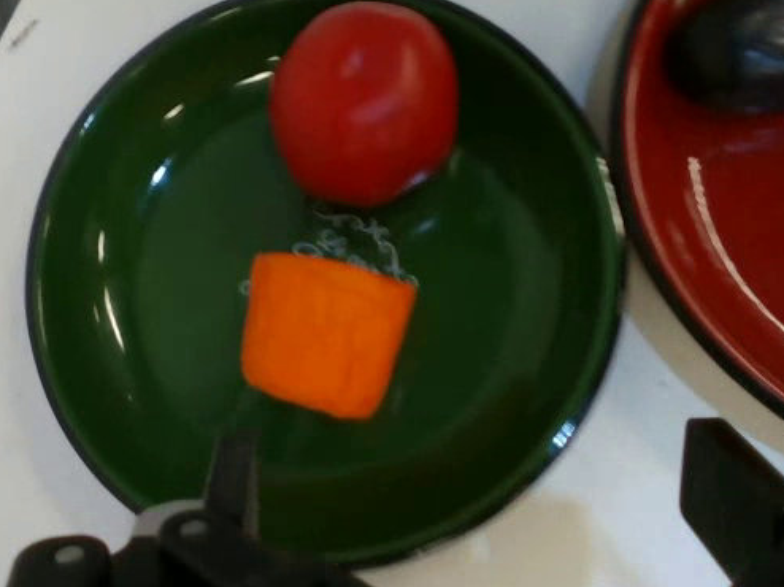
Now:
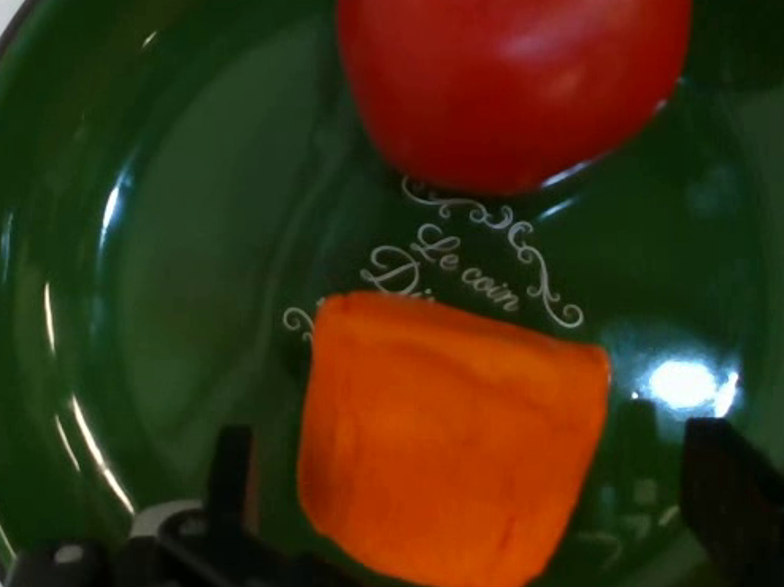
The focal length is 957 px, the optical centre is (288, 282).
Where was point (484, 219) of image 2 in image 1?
[361, 226]
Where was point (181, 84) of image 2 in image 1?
[183, 149]
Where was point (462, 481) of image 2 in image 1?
[325, 339]
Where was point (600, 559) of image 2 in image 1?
[425, 423]
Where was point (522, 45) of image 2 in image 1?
[358, 114]
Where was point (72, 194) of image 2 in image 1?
[114, 212]
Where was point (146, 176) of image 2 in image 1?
[160, 203]
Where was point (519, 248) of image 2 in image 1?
[381, 243]
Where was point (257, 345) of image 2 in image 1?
[225, 303]
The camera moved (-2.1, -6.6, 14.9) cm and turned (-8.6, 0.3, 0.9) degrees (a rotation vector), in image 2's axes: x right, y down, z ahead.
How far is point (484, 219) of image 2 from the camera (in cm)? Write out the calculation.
In image 1: (361, 226)
Lens distortion: small
Corrected for the turn = (361, 226) rotated by (8.6, -0.3, -0.9) degrees = (355, 78)
Shift in y = 78 - 219 = -141 px
Pixels from centre = 78 - 282 = -204 px
Depth = (focal length * move down - pixels from centre * move ahead) / shift = (957 * (-6.6) - (-204) * 14.9) / (-141) = (-6316.2 - (-3039.6)) / (-141) = -3276.6 / (-141) = 23.2 cm
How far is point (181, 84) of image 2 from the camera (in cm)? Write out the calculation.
In image 1: (183, 149)
Lens distortion: small
Corrected for the turn = (183, 149) rotated by (8.6, -0.3, -0.9) degrees = (171, 0)
Shift in y = 0 - 84 = -84 px
Pixels from centre = 0 - 282 = -282 px
Depth = (focal length * move down - pixels from centre * move ahead) / shift = (957 * (-6.6) - (-282) * 14.9) / (-84) = (-6316.2 - (-4201.8)) / (-84) = -2114.4 / (-84) = 25.2 cm
